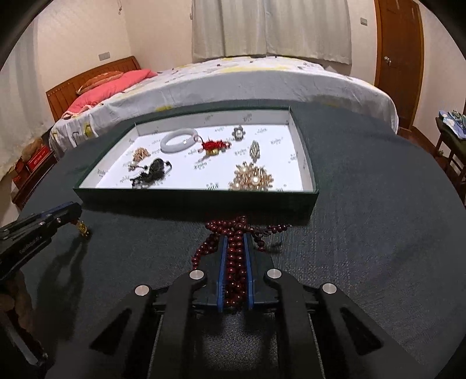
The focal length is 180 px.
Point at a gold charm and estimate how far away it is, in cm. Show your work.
Position in the image: (251, 178)
Endpoints: (235, 175), (271, 177)
Size in pixels = sqrt((271 - 235)**2 + (177 - 175)**2) = 36 px
Real size ~ 4.0 cm
Depth = focal length * real size / size in pixels = 180 * 4.0 / 36 = 20.0 cm
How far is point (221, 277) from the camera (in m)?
0.077
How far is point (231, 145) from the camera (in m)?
0.263
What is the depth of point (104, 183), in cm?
24.1
